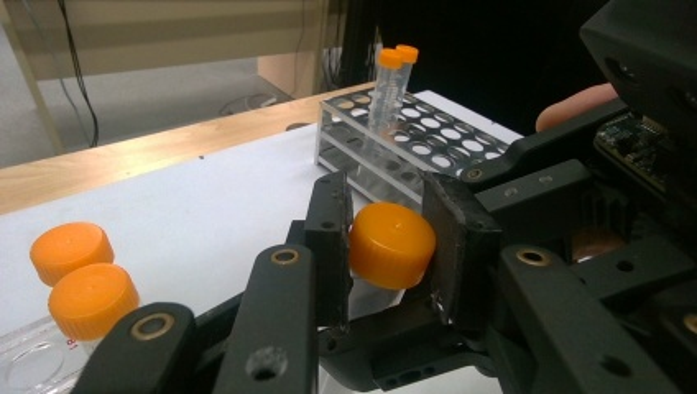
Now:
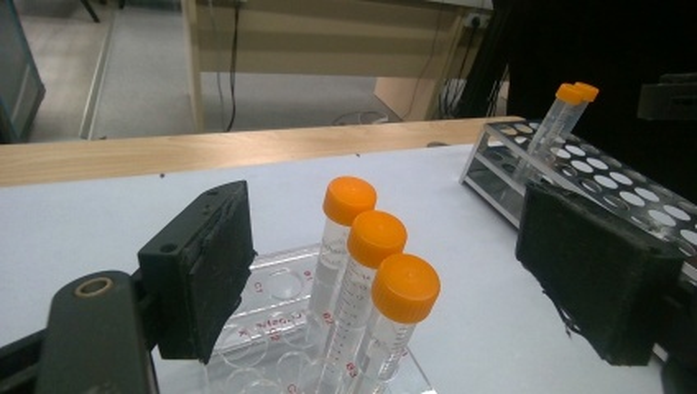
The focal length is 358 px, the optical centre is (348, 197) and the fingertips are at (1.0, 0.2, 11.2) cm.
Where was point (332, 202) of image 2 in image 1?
[37, 264]
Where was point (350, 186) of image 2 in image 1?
[66, 238]
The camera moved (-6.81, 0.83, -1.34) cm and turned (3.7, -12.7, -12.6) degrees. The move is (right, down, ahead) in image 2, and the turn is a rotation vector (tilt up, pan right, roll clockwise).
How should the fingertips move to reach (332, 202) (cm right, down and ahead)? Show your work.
Match in image 1: (37, 264)
Lens distortion: small
With the camera's turn undone = (37, 264) rotated by (-3.7, 12.7, 12.6) degrees = (145, 224)
Shift in x = 145 − 332 = -187 px
Pixels from centre = 145 − 348 = -203 px
Depth = (focal length × move right − pixels from centre × move ahead) ÷ shift = (358 × (-6.81) − (-203) × (-1.34)) ÷ (-187) = (-2437.98 − 272.02) ÷ (-187) = -2710 ÷ (-187) = 14.5 cm
Right of the camera = (x − centre x) × depth ÷ focal length = (332 − 348) × 14.5 ÷ 358 = -0.6 cm
Down from the camera = (y − centre y) × depth ÷ focal length = (202 − 197) × 14.5 ÷ 358 = 0.2 cm
From the fingertips = (right, down, depth) − fingertips = (-0.6, 0.2, 14.5) − (1.0, 0.2, 11.2) = (-1.6, 0.0, 3.3) cm
Would closing now pinch that exact spot? no
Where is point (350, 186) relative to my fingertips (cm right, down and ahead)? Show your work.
Match in image 1: (66, 238)
Lens distortion: small
With the camera's turn undone = (66, 238) rotated by (-3.7, 12.7, 12.6) degrees = (172, 208)
Shift in x = 172 − 350 = -178 px
Pixels from centre = 172 − 348 = -176 px
Depth = (focal length × move right − pixels from centre × move ahead) ÷ shift = (358 × (-6.81) − (-176) × (-1.34)) ÷ (-178) = (-2437.98 − 235.84) ÷ (-178) = -2673.82 ÷ (-178) = 15.0 cm
Right of the camera = (x − centre x) × depth ÷ focal length = (350 − 348) × 15.0 ÷ 358 = 0.1 cm
Down from the camera = (y − centre y) × depth ÷ focal length = (186 − 197) × 15.0 ÷ 358 = -0.5 cm
From the fingertips = (right, down, depth) − fingertips = (0.1, -0.5, 15.0) − (1.0, 0.2, 11.2) = (-0.9, -0.7, 3.8) cm
Would closing now pinch that exact spot? no
